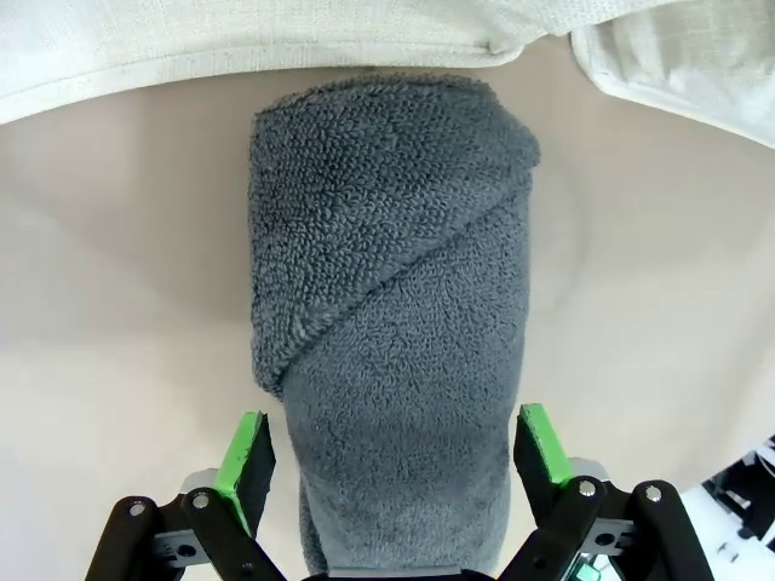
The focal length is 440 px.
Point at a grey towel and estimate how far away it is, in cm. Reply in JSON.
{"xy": [388, 328], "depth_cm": 10.9}
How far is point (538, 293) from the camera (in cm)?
19.4
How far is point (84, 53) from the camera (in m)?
0.108
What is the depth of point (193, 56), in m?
0.124
